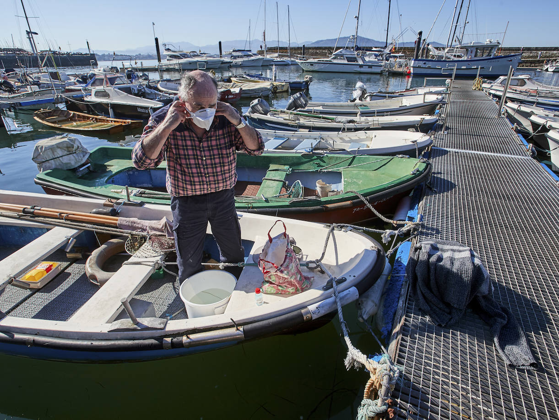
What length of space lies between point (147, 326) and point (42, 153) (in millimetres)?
5150

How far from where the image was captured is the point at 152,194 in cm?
502

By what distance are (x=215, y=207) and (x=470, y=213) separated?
4.34 meters

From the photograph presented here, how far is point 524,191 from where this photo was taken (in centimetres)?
578

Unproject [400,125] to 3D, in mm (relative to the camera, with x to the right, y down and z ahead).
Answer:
(4052, -2819, 10004)

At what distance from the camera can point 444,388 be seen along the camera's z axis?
242cm

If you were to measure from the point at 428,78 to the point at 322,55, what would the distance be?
121 feet

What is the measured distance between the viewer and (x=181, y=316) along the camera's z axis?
3.54m

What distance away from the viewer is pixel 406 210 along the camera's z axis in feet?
18.5

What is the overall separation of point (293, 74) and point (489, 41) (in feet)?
77.8

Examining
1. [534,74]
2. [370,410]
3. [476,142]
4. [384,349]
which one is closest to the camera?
[370,410]

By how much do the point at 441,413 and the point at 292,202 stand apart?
3.48m

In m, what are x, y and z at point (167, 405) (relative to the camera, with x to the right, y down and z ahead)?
(-1.17, 2.04, 3.15)

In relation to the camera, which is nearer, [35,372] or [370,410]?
[370,410]

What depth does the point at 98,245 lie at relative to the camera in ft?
14.9

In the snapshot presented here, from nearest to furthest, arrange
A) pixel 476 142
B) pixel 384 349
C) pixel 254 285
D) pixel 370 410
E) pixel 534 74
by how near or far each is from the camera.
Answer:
1. pixel 370 410
2. pixel 384 349
3. pixel 254 285
4. pixel 476 142
5. pixel 534 74

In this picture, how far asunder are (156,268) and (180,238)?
1.96 feet

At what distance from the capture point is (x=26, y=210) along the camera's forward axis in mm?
4228

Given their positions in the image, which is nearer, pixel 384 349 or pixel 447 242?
pixel 384 349

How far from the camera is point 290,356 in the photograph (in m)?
3.58

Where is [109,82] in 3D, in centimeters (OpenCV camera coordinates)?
(-1081, -811, 1920)

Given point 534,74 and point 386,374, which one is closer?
point 386,374

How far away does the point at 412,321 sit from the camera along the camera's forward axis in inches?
119
